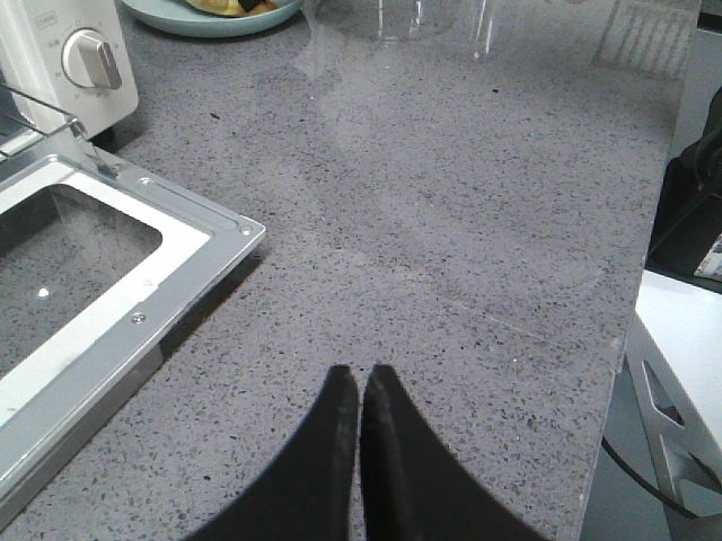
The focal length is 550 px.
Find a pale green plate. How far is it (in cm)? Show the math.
Pixel: (192, 23)
Edge pixels: (138, 18), (288, 18)
Size in the image = 288 − 138 = 150 px
Actual size ≈ 14.5 cm
Depth = focal length × actual size / size in the image = 550 × 14.5 / 150 = 53.2 cm
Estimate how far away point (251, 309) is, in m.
0.315
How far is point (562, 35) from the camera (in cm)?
58.1
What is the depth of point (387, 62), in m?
0.531
